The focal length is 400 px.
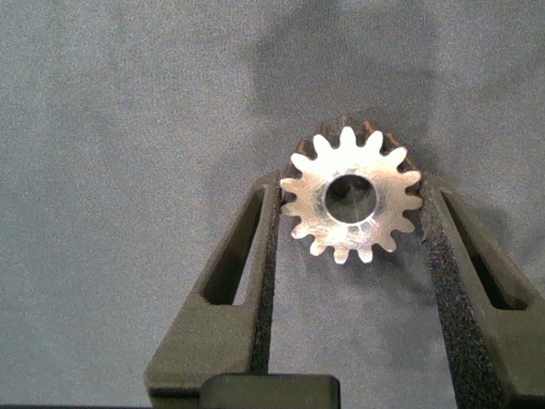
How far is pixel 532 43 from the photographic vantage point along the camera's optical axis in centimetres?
11.7

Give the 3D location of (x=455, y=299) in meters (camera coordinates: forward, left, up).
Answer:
(0.086, -0.041, -0.021)

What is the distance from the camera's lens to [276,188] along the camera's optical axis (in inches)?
4.71

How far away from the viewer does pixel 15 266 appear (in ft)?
0.566

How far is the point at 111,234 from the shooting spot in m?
0.161

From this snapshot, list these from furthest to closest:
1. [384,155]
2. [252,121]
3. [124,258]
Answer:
[124,258] > [252,121] > [384,155]

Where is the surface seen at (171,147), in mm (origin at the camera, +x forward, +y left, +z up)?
(146, 35, 20)

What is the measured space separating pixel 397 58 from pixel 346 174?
0.043 metres

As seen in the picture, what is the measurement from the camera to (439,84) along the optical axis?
12.5cm

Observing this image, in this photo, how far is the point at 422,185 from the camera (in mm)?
119

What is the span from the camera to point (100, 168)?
0.152 m

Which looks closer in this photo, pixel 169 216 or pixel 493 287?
pixel 493 287

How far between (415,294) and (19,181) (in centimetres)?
15.6

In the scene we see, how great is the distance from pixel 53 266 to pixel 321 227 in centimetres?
11.4

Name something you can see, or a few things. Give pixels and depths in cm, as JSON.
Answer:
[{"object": "smaller gear", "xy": [351, 198], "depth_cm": 12.7}]

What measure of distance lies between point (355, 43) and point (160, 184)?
0.084 metres

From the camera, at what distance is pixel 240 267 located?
9.5 centimetres

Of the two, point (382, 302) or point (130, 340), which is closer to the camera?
point (382, 302)
